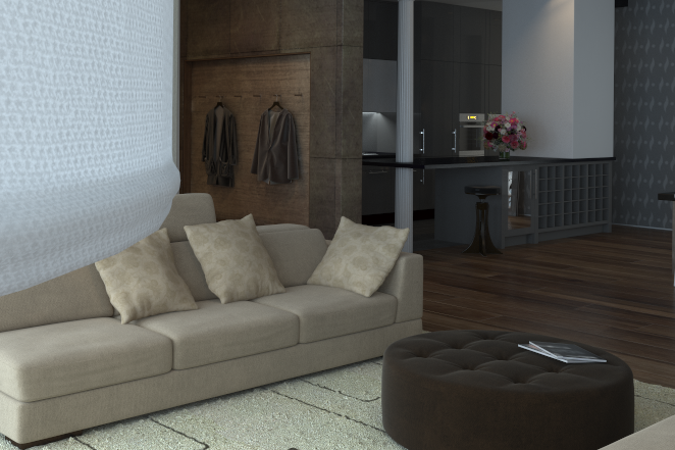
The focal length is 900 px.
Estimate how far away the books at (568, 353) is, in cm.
395.8
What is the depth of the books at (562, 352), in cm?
395.5
